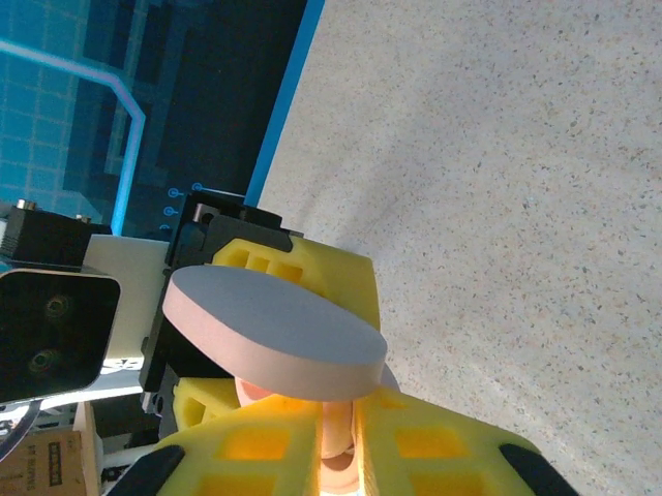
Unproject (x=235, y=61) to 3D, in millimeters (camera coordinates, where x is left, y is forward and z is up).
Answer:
(163, 677, 321)

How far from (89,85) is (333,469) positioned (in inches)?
26.66

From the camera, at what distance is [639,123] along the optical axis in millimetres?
288

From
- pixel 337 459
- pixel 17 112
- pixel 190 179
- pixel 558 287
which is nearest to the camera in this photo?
pixel 337 459

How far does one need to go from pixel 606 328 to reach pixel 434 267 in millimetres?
161

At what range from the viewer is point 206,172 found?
2.435ft

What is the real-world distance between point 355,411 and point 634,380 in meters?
0.283

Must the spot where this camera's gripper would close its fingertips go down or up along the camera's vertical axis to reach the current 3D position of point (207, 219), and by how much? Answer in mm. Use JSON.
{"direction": "up", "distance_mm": 48}

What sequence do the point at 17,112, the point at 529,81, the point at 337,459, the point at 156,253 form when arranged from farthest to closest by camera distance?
the point at 17,112, the point at 529,81, the point at 156,253, the point at 337,459

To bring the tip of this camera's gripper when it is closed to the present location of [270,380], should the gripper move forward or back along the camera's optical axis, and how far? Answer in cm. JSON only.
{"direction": "back", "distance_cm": 1.9}

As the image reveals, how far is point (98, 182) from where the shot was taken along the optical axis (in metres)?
0.657

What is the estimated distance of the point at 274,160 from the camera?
705mm

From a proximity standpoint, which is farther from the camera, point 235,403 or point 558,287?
point 558,287

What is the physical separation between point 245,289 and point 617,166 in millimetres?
315

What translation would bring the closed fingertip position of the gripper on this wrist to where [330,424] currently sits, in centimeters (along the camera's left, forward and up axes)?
(0.2, 0.2, -0.6)

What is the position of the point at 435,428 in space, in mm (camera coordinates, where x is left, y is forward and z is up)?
(-18, 70, -31)

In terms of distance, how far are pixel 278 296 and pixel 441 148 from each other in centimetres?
37.2

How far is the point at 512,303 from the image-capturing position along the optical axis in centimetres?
35.0

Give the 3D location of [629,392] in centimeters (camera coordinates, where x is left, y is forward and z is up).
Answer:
(-20.6, 27.8, -9.7)

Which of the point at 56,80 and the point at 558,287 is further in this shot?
the point at 56,80

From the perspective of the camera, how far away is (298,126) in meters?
0.653

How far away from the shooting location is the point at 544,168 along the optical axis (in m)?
0.338

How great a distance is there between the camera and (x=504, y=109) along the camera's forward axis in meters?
0.373

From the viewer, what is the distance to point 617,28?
1.003ft

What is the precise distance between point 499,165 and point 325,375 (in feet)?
1.150

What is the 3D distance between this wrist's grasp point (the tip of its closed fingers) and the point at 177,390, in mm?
78

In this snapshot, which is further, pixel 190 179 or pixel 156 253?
pixel 190 179
